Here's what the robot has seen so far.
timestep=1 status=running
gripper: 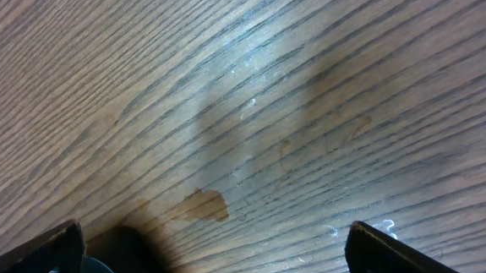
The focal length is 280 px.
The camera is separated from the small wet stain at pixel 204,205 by one hundred eighty-eight millimetres.
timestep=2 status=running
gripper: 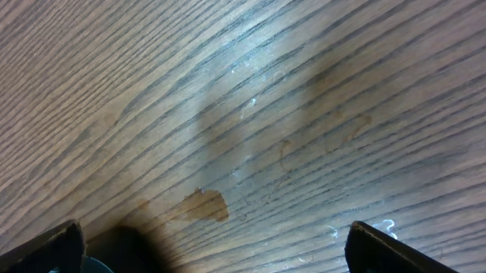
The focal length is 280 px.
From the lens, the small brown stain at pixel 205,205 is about one hundred eighty-eight millimetres away.
